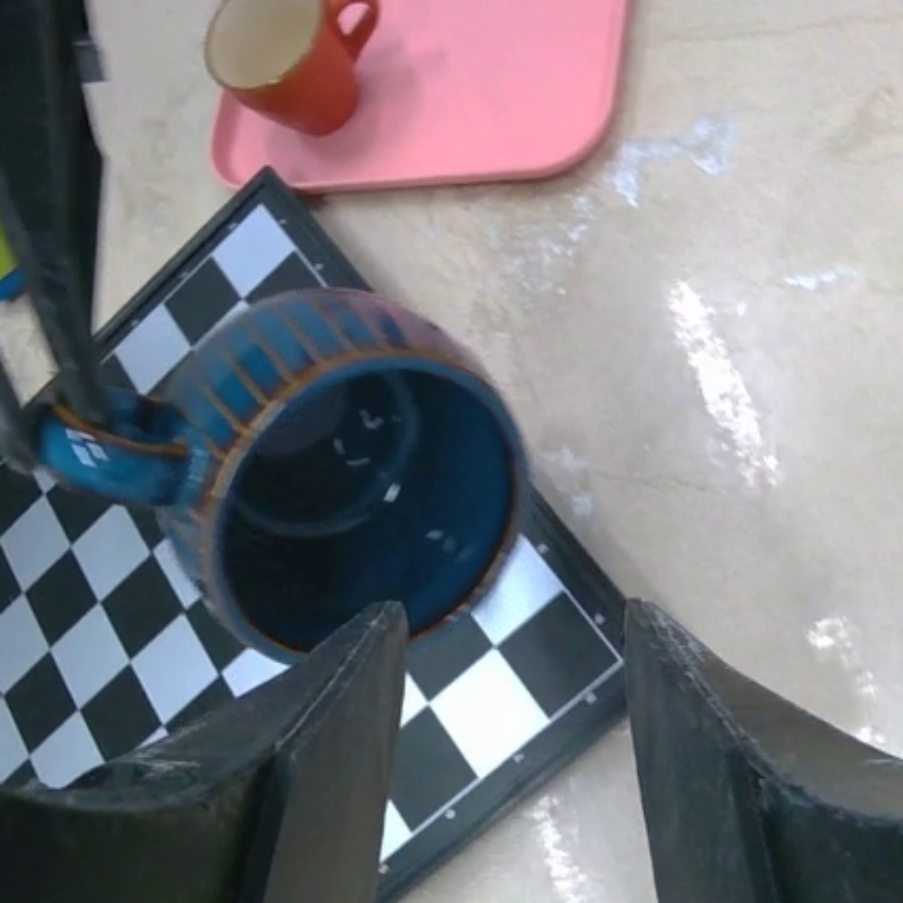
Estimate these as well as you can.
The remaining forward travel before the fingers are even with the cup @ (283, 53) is 31.9 cm.
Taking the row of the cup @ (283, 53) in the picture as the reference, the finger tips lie below it.
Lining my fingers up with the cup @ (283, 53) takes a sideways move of 10.6 cm to the left.
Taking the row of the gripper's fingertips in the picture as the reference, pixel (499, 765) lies below it.
